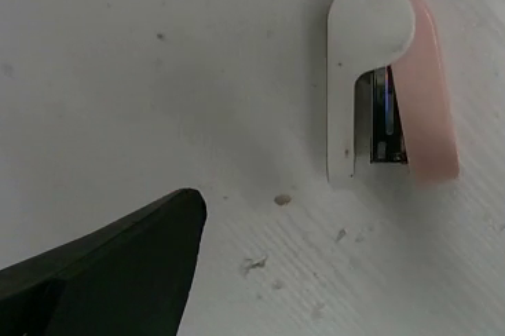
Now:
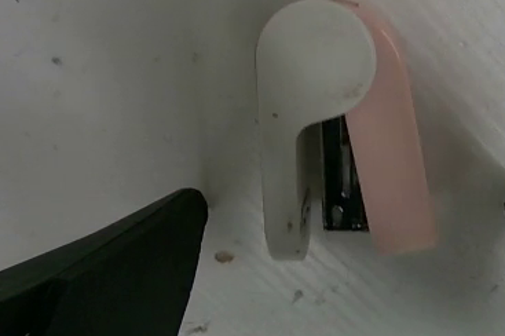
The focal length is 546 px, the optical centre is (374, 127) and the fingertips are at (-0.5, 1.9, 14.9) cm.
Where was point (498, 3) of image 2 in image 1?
out of view
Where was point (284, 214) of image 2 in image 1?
[343, 142]
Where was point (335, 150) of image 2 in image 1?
[382, 100]
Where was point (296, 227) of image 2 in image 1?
[351, 154]
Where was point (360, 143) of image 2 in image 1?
[402, 87]
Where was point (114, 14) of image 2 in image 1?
[209, 1]
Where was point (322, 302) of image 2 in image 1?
[361, 240]
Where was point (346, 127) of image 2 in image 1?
[391, 77]
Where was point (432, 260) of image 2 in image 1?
[454, 209]
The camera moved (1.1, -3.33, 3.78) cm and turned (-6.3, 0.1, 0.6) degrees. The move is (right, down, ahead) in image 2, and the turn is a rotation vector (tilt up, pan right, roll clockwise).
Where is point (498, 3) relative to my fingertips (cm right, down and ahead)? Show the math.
Match in image 1: out of view, so can't triangulate
Estimated depth ≈ 13.6 cm
Right of the camera = (x - centre x) * depth / focal length = (498 - 374) * 13.6 / 546 = 3.1 cm
Down from the camera = (y - centre y) * depth / focal length = (3 - 127) * 13.6 / 546 = -3.1 cm
Offset = (right, down, depth) - fingertips = (3.1, -3.1, 13.6) - (-0.5, 1.9, 14.9) = (3.6, -5.0, -1.3) cm
Between the fingers? no
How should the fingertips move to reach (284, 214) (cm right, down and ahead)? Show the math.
Match in image 1: (343, 142)
Lens distortion: small
Corrected for the turn = (343, 142) rotated by (6.3, -0.1, -0.6) degrees = (342, 82)
Parallax in y = 82 - 214 = -132 px
Pixels from centre = 82 - 127 = -45 px
Depth = (focal length * move down - pixels from centre * move ahead) / parallax = (546 * (-3.33) - (-45) * 3.78) / (-132) = (-1818.18 - (-170.1)) / (-132) = -1648.08 / (-132) = 12.5 cm
Right of the camera = (x - centre x) * depth / focal length = (284 - 374) * 12.5 / 546 = -2.1 cm
Down from the camera = (y - centre y) * depth / focal length = (214 - 127) * 12.5 / 546 = 2.0 cm
Offset = (right, down, depth) - fingertips = (-2.1, 2.0, 12.5) - (-0.5, 1.9, 14.9) = (-1.6, 0.1, -2.4) cm
Between the fingers? no
